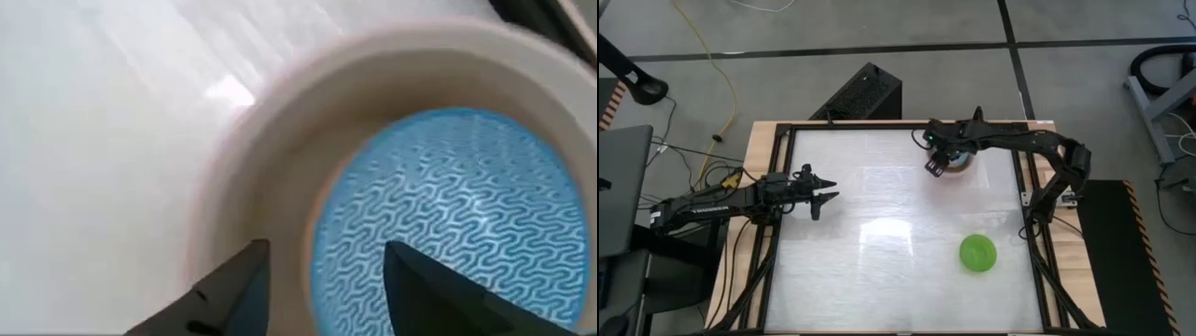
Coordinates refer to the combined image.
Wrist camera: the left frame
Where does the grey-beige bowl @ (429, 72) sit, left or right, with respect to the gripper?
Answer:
right
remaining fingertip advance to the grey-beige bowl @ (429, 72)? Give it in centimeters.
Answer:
7.9 cm
